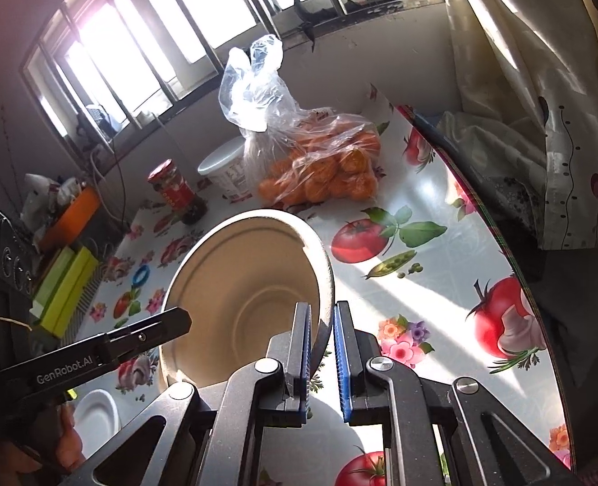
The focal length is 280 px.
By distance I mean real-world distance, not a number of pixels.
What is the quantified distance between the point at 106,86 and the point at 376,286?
0.758 metres

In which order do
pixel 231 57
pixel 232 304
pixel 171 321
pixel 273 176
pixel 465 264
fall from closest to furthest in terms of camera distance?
pixel 171 321 < pixel 232 304 < pixel 465 264 < pixel 231 57 < pixel 273 176

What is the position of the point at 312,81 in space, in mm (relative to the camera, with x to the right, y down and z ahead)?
(24, -331, 502)

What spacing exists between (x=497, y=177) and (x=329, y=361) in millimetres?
430

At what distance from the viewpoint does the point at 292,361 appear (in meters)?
0.082

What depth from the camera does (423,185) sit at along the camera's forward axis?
1.006 feet

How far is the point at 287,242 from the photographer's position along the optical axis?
17.1 cm

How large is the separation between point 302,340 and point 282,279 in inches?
3.75

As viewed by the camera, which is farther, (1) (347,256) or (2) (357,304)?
(1) (347,256)

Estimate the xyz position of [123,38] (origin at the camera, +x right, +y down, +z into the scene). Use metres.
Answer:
(-0.434, -0.484, 0.428)

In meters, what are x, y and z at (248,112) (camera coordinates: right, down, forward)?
(-0.056, -0.139, 0.272)

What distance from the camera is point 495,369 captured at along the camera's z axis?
15.2cm

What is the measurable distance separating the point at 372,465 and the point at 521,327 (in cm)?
15.2

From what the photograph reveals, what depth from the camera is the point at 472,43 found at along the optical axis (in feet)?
1.097

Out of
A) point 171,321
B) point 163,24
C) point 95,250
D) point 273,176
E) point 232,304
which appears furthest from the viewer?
point 95,250

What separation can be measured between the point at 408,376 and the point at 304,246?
0.092 m

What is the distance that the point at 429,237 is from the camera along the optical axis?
0.264m

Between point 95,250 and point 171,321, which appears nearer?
point 171,321

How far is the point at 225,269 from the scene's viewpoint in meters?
0.197

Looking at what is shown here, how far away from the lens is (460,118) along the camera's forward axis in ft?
1.553

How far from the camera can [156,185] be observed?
0.492 m

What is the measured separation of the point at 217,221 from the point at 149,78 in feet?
1.373

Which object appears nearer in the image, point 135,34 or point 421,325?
point 421,325
